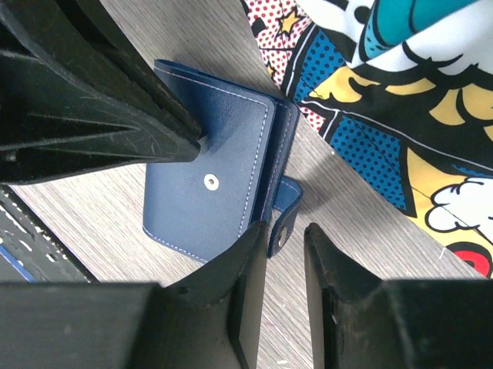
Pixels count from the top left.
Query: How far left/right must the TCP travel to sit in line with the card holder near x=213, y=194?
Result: Centering the tool tip on the card holder calls for a sideways translation of 38 millimeters left.
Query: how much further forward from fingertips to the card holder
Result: The axial distance from the jaws to the card holder is 30 millimeters.
